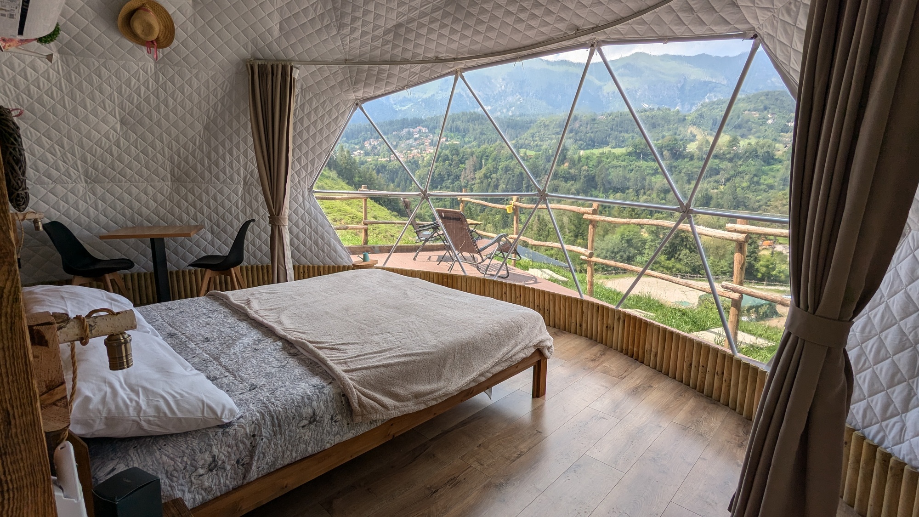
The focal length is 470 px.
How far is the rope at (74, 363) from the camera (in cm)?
79.5
